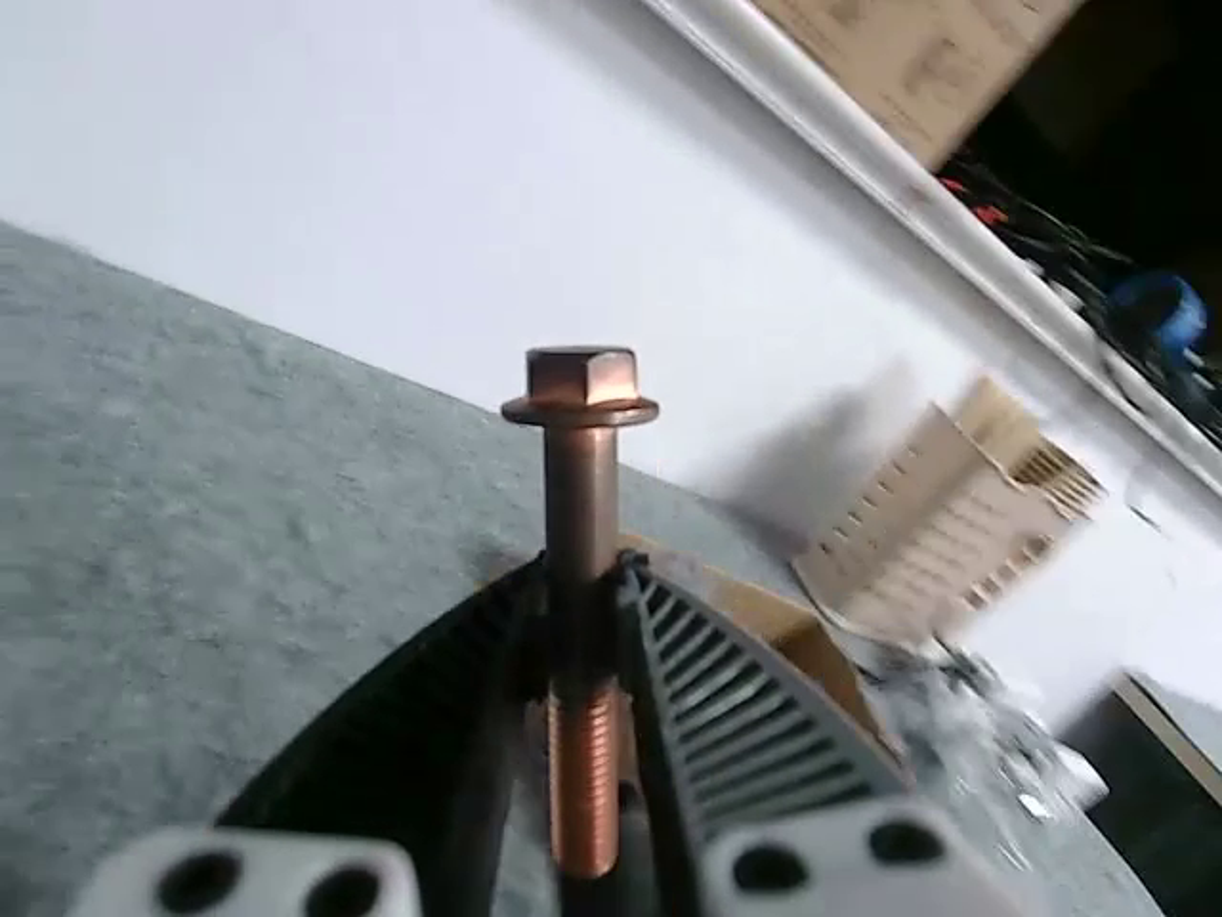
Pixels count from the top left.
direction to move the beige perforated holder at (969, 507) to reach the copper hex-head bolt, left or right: left
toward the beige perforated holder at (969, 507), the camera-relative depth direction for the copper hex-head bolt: farther
